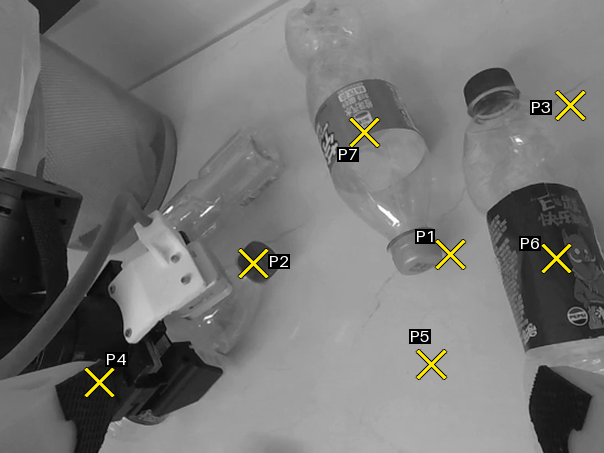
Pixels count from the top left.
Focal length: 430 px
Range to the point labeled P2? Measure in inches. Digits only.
13.6
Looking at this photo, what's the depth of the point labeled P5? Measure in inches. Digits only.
10.9
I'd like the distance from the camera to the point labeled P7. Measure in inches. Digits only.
11.1
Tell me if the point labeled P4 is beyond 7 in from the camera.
no
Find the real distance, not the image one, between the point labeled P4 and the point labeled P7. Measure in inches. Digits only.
9.0
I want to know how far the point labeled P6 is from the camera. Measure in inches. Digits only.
7.6
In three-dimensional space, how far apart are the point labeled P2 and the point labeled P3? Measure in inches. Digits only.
9.7
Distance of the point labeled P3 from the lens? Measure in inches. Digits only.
10.6
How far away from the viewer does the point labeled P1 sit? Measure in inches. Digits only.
11.5
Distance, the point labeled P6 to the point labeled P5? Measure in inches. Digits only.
4.6
